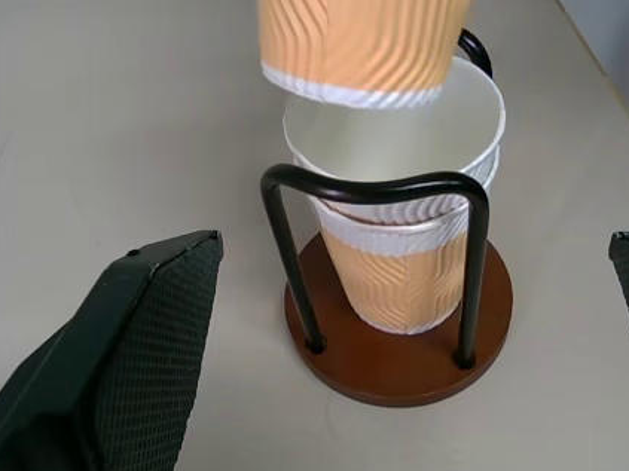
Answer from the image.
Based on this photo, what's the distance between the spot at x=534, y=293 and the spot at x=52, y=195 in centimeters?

26.9 cm

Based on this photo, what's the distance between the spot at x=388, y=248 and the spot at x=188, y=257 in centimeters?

10.9 cm

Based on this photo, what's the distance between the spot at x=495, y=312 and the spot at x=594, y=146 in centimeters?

12.6 cm

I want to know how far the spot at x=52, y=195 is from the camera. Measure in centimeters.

34.6 cm

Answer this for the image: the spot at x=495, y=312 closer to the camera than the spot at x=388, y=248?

Nope

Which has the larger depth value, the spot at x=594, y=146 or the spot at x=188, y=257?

The spot at x=594, y=146

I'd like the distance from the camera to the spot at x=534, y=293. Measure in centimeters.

26.4 cm

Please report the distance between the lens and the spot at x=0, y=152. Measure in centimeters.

37.7 cm

